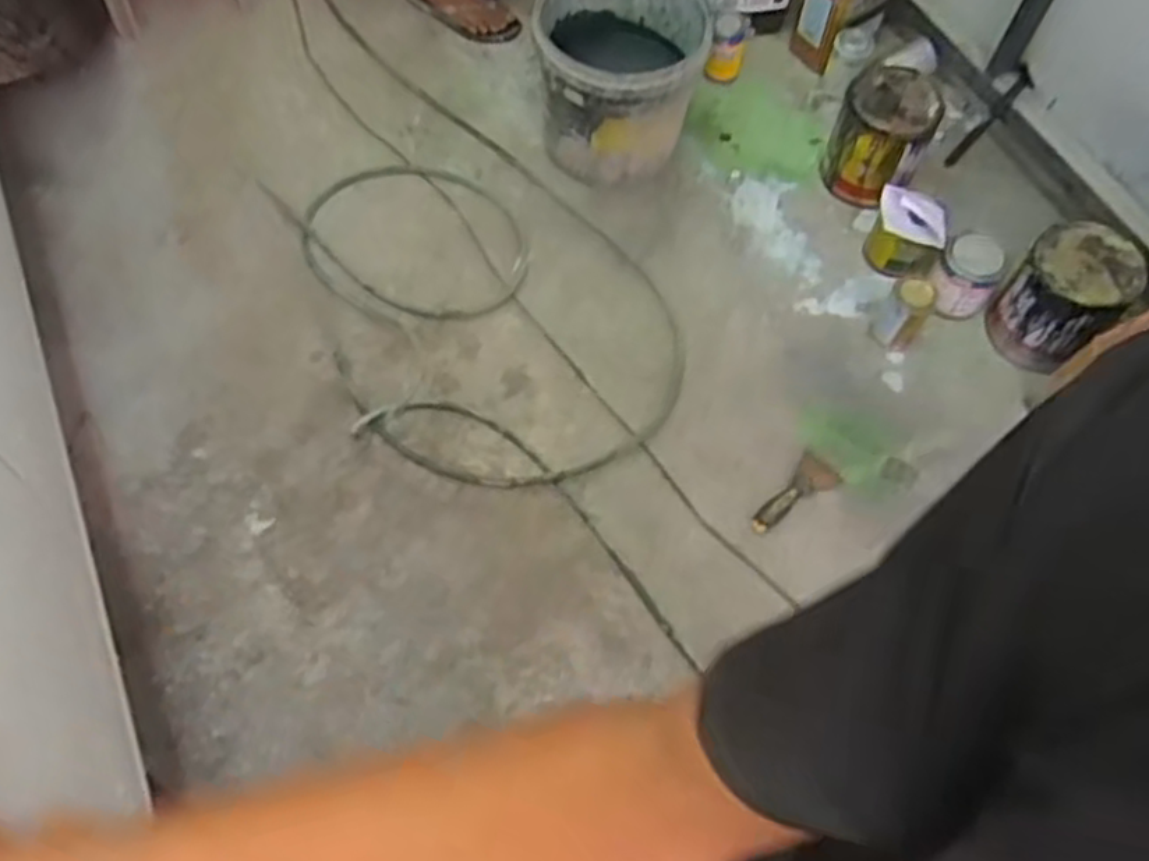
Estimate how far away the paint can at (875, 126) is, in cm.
177.7
